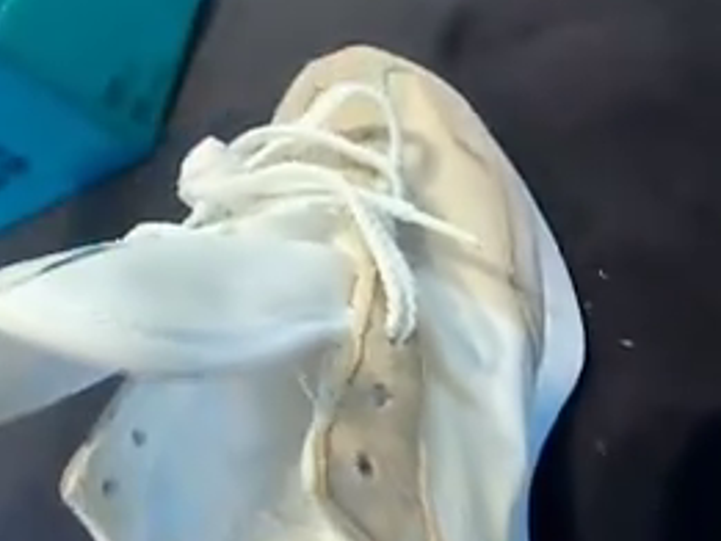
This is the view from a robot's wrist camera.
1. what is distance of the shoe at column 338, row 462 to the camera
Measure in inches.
3.7 in, roughly.
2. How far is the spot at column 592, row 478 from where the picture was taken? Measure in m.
Maybe 0.167 m.
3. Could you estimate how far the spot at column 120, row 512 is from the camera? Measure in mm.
About 120 mm from the camera.
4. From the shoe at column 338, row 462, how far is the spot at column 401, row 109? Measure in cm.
I get 12.5 cm.
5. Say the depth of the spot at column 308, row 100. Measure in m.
Approximately 0.198 m.
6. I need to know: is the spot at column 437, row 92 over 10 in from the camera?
no
